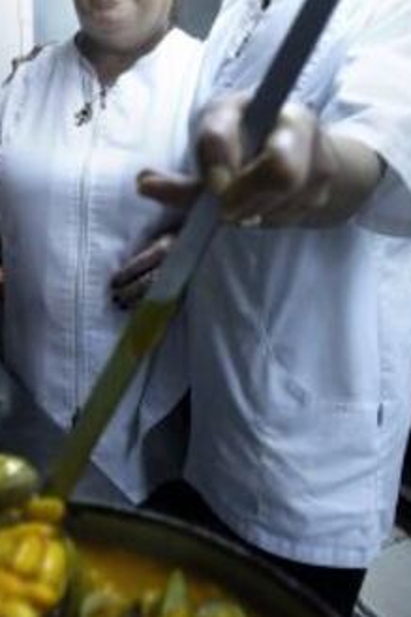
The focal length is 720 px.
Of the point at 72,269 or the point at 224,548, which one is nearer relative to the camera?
the point at 224,548

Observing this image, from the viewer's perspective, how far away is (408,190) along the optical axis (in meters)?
0.63

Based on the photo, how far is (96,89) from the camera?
3.35 ft

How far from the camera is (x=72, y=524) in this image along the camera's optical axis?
51 cm

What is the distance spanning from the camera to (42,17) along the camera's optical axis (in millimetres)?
2401

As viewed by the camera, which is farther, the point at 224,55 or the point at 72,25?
the point at 72,25

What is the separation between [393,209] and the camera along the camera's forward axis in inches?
26.1

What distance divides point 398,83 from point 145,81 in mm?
486

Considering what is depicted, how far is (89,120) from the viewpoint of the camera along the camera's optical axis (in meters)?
1.01

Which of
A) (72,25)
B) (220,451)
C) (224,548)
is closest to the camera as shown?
(224,548)

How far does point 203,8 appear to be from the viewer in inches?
112

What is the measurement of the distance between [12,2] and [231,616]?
1484 millimetres

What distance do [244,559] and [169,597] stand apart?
0.18ft

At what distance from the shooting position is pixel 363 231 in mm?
781

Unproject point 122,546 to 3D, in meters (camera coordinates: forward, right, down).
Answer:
(0.51, -0.06, 0.16)

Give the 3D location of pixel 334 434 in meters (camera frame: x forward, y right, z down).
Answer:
(0.86, 0.15, 0.14)

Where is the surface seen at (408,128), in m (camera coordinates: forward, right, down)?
(0.61, 0.17, -0.15)

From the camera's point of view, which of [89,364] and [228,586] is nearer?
[228,586]

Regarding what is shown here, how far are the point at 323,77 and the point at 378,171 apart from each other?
0.21m

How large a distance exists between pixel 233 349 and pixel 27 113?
489 mm

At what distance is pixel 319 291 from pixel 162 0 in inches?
20.2

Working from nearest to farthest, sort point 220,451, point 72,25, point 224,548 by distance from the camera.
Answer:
point 224,548 → point 220,451 → point 72,25

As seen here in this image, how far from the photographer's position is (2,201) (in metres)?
1.04
